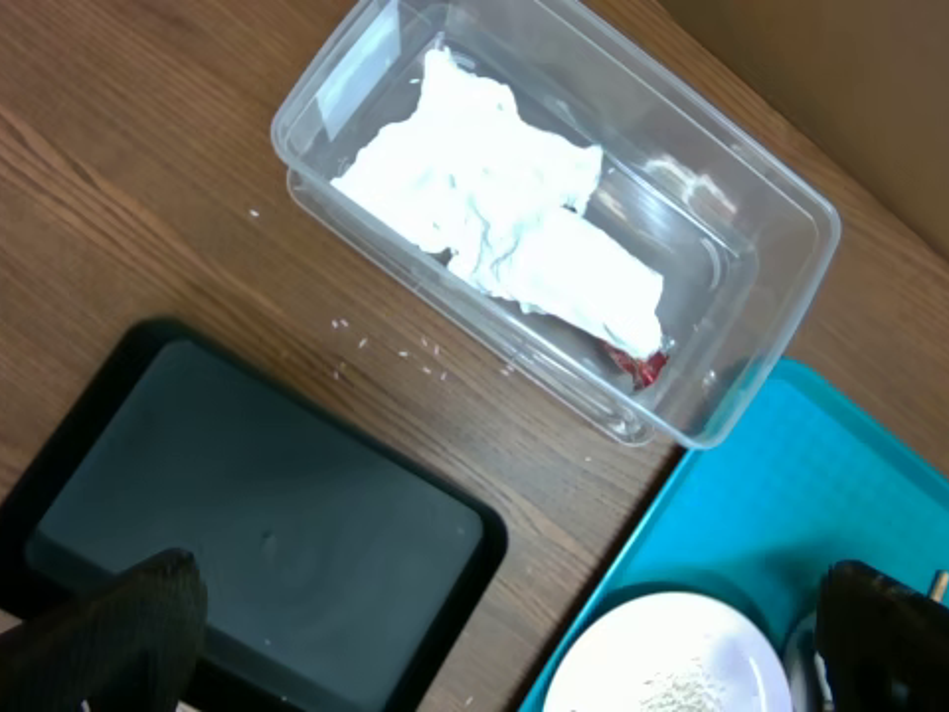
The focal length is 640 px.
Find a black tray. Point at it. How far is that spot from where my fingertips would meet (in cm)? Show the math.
Where the fingertips would meet: at (509, 585), depth ≈ 9.5 cm
Black tray: at (192, 461), depth ≈ 41.5 cm
Forward = object depth − fingertip depth = 41.5 − 9.5 = 32.0 cm
Right of the fingertips ≈ -20.9 cm
Down from the fingertips ≈ 3.3 cm
Distance = √(forward² + right² + down²) = √(32.0² + (-20.9)² + 3.3²) = 38.4 cm
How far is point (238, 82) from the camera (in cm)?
44.4
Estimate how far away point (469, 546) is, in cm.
44.5
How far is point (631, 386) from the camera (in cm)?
47.3
